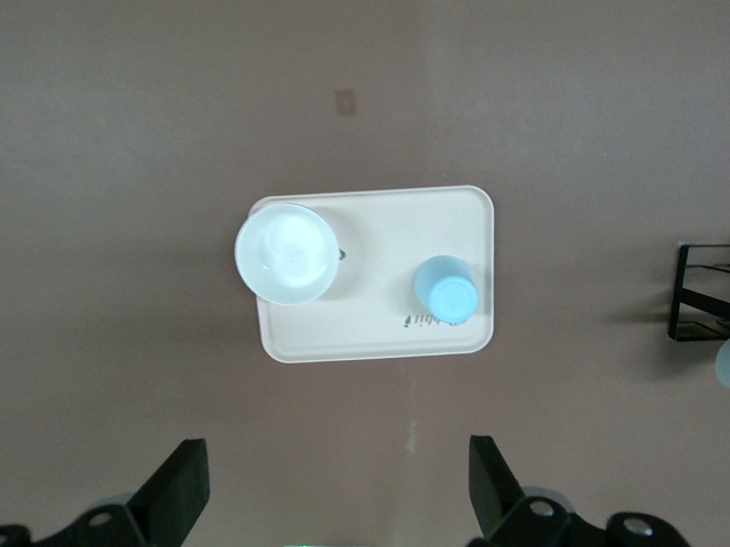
The z-distance from the camera to the spot at [518, 522] is 0.10 m.
As for the spot at [492, 458] and the spot at [40, 430], the farther away is the spot at [40, 430].
The depth offset of the spot at [359, 410] relative to the spot at [165, 90] is 0.09 m.
